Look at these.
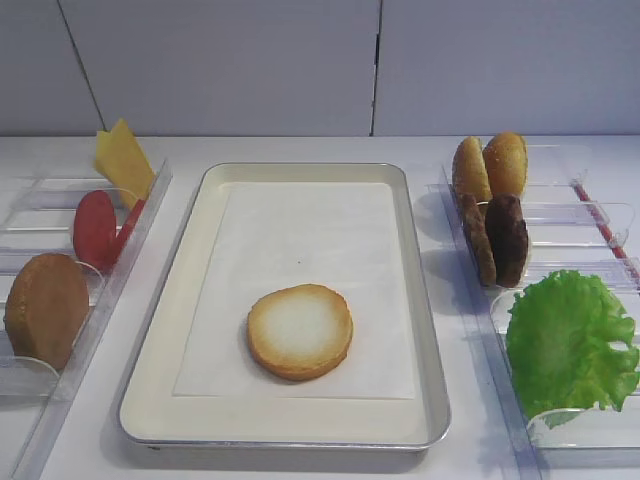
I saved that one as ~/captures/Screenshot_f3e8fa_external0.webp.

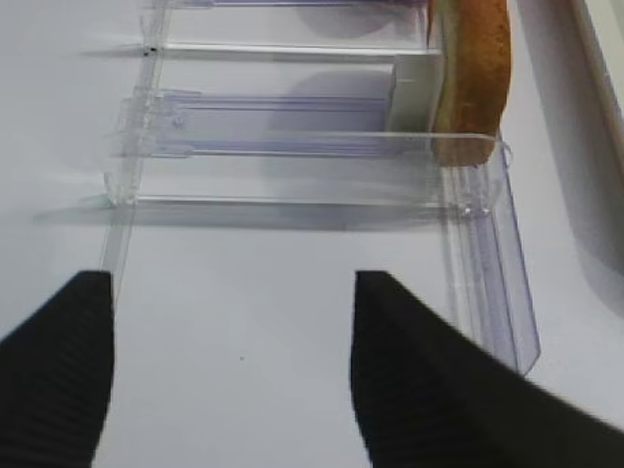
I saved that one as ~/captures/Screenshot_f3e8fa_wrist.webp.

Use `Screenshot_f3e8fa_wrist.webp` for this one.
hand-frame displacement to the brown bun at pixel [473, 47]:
right: 91 mm, up: 19 mm, forward: 147 mm
